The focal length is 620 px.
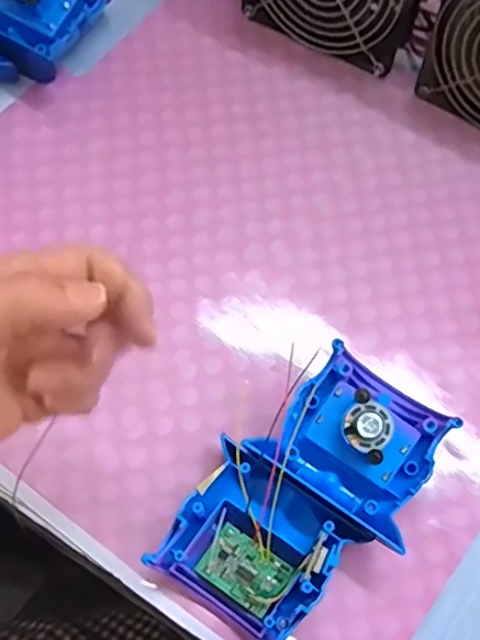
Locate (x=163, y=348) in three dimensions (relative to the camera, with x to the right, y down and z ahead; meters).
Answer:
(-0.046, 0.019, 0.377)

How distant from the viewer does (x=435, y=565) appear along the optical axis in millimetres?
323

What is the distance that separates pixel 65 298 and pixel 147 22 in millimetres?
348

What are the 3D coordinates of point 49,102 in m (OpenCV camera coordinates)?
(-0.130, -0.146, 0.463)

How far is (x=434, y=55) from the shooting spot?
0.434 meters

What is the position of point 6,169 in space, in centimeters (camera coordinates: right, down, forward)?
(-15.4, -9.6, 43.9)

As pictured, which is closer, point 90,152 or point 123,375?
point 123,375

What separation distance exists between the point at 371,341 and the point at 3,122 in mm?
291

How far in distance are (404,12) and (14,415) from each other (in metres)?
0.362

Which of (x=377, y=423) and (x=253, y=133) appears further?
(x=253, y=133)

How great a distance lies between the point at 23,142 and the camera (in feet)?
1.469

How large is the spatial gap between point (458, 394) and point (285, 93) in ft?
0.808

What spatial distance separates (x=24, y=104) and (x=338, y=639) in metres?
0.401

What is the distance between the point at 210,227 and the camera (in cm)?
41.9

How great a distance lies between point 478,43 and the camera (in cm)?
40.7

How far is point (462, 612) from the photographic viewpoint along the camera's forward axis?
0.312 meters

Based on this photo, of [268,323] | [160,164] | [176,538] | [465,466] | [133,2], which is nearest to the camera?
[176,538]

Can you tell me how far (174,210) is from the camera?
426 mm

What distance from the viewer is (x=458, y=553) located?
32.7 cm

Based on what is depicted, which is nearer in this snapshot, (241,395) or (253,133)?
(241,395)

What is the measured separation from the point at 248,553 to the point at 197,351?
0.126 metres

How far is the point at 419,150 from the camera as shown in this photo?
445 mm

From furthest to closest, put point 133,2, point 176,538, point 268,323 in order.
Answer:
point 133,2, point 268,323, point 176,538
